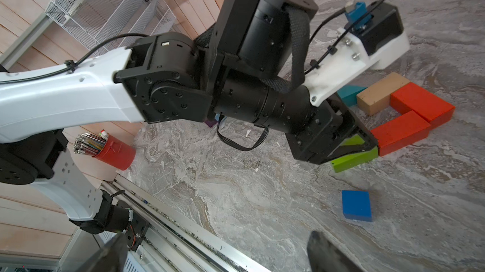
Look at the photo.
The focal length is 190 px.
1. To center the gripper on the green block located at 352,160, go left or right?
Right for the green block located at 352,160.
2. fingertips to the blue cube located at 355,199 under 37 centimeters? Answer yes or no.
Yes
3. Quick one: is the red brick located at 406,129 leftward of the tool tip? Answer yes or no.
No
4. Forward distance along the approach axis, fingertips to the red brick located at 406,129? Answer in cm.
Around 17.3 centimeters forward.
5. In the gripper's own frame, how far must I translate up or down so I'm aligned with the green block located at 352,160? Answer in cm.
Move the gripper 6.9 centimeters down.
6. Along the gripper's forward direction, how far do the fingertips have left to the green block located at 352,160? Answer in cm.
17.8 centimeters ahead.
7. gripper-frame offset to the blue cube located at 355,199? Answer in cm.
Shift 18.2 centimeters right, 9.5 centimeters down and 12.8 centimeters forward.
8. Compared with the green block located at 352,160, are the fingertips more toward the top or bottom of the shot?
The fingertips are closer to the bottom edge than the green block located at 352,160.
